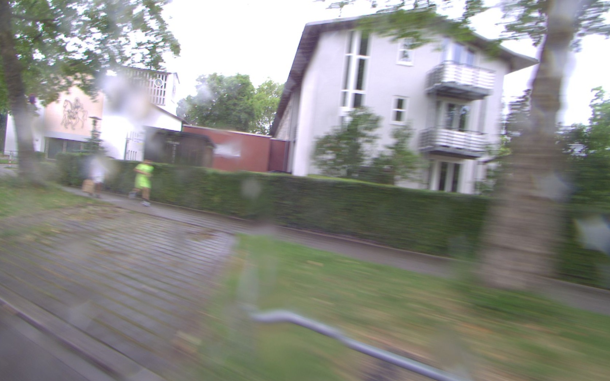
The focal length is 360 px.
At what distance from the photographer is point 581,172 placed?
765cm

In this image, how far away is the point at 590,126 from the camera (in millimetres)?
8010

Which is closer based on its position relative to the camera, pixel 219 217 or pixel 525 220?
pixel 525 220

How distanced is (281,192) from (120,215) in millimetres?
4493

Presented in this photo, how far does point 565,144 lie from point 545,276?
1542mm

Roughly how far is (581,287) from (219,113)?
4666cm

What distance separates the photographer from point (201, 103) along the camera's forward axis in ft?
156

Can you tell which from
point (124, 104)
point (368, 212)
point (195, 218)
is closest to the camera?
point (368, 212)

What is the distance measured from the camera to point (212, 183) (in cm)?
1205

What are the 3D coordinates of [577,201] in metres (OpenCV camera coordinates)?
(5.83, 0.24, 7.91)

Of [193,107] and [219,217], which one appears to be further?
[193,107]

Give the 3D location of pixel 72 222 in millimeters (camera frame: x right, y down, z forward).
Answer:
(-5342, 706, 8084)

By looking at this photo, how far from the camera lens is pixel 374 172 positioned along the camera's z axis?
1305 centimetres

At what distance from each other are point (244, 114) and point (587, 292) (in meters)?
44.3

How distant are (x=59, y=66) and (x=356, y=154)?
12516 millimetres

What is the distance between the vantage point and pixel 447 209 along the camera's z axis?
8360 mm

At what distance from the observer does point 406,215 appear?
350 inches

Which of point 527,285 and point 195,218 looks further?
point 195,218

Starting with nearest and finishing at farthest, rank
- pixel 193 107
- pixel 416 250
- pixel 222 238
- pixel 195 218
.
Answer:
1. pixel 222 238
2. pixel 416 250
3. pixel 195 218
4. pixel 193 107

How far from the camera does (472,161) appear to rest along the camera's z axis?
18.5m

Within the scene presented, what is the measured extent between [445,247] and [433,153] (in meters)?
9.76

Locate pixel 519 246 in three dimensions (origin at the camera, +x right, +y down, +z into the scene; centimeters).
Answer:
(260, 65, 444)

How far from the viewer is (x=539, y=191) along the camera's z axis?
14.3 feet
